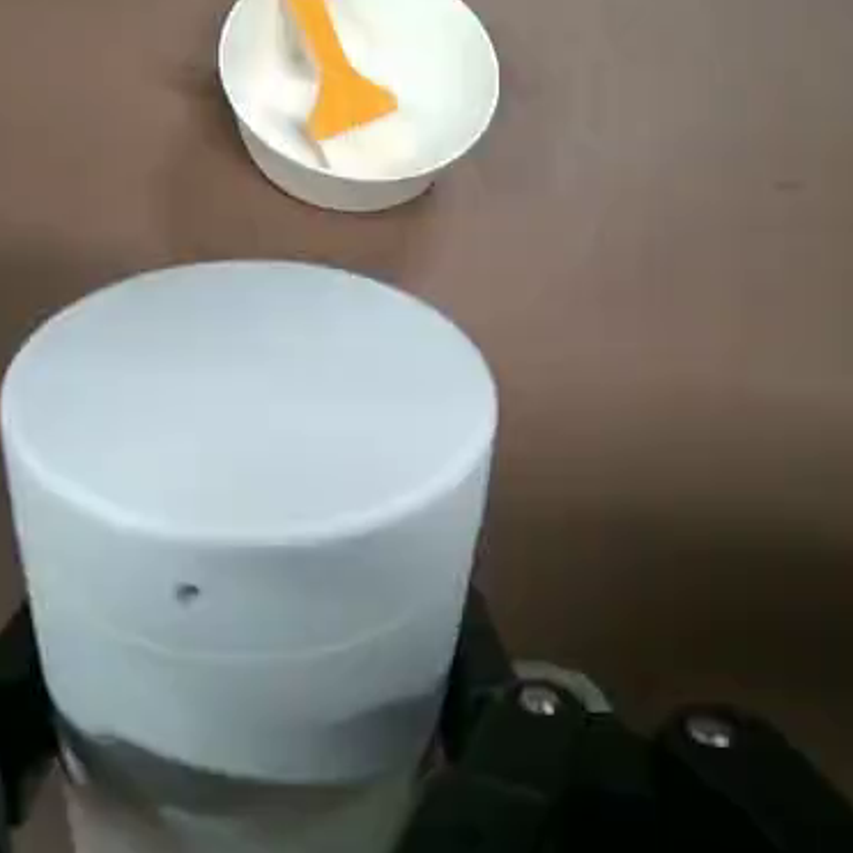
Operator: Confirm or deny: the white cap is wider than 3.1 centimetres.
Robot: Yes
